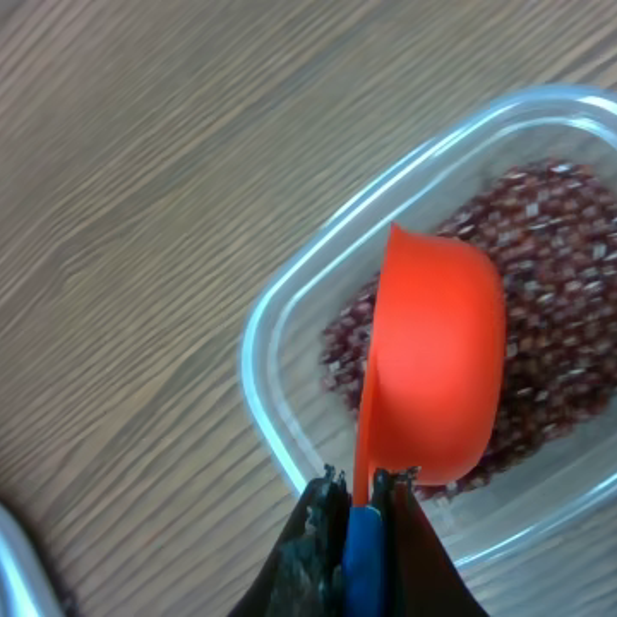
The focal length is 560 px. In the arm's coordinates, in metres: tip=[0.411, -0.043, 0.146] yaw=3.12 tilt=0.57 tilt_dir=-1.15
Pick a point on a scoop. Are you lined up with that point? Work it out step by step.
Scoop: pixel (432, 350)
Going straight down, the gripper lands at: (404, 479)
Error right in the image ≈ 0.007 m
Error up in the image ≈ 0.027 m
Image right, in the arm's axes = (cos(yaw), sin(yaw)) = (cos(3.12), sin(3.12)) = (-1.000, 0.022)
Image up, in the arm's axes = (-sin(yaw), cos(yaw)) = (-0.022, -1.000)
Move = error right × image right + error up × image up = 0.007 × (-1.000, 0.022) + 0.027 × (-0.022, -1.000) = (-0.008, -0.027) m
Target = tip + move = (0.411, -0.043) + (-0.008, -0.027) = (0.403, -0.070) m
Length of the move = √((-0.008)² + (-0.027)²) = 0.028 m
Lined up (within 0.02 m)? 0.028 ≥ 0.02, so no
